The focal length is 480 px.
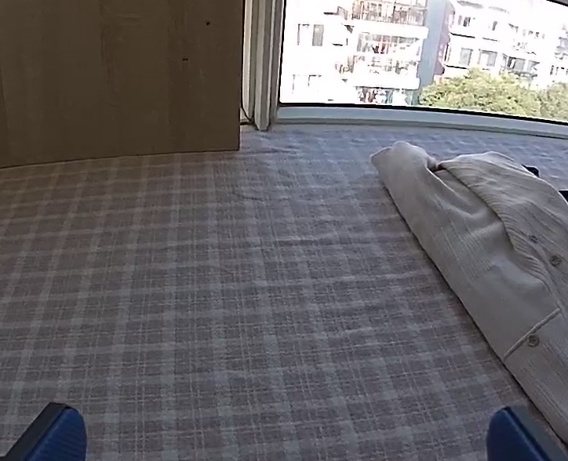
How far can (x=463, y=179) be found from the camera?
608 millimetres

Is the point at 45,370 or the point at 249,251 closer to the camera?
the point at 45,370

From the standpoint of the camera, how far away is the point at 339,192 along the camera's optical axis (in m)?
0.670

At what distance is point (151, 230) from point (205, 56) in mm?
283

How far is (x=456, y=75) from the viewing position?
0.885 m

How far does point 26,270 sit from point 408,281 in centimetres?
43.5

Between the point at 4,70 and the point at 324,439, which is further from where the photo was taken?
the point at 4,70

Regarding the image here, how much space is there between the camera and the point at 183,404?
37.7 cm

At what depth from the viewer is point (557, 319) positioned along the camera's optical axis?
0.410 m

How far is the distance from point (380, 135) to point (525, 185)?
344 mm

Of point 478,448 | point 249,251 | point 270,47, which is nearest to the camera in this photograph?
point 478,448

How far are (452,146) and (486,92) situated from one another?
19.1cm

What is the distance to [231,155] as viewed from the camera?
74.5 centimetres

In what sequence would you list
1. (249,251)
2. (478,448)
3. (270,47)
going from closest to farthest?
(478,448) → (249,251) → (270,47)

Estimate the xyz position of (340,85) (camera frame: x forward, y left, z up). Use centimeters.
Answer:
(87.1, -10.5, 27.1)

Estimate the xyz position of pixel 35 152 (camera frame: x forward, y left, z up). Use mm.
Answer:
(696, 396, 131)

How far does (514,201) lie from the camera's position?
521mm

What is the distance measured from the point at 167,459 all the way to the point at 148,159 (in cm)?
49.8

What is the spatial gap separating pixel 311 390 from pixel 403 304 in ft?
0.498

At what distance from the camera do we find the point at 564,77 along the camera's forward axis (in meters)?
0.911

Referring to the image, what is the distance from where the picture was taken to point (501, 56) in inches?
34.19

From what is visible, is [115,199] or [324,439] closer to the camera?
[324,439]

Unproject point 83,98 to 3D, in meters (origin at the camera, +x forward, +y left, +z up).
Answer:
(0.672, 0.303, 0.205)
